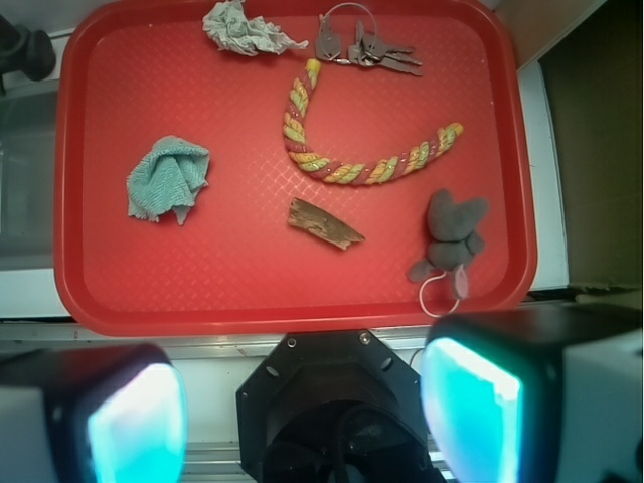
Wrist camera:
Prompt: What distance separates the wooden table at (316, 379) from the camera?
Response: There isn't a wooden table in this view.

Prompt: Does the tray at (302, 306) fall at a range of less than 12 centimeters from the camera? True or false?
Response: false

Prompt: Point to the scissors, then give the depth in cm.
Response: I'd need a view that shows the scissors, and this one doesn't.

